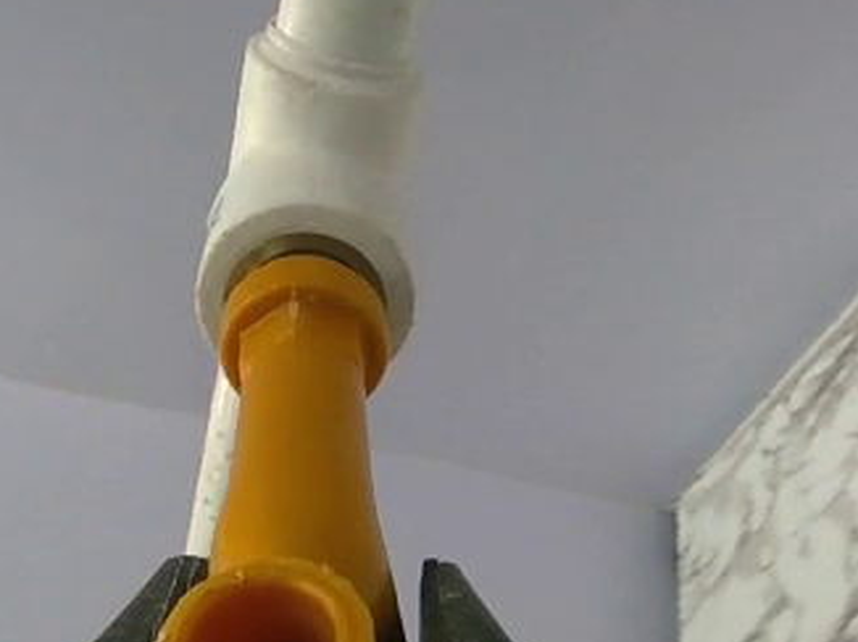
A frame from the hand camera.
The gap from the gripper tips to the white pipe at [330, 82] is around 8.4 cm.
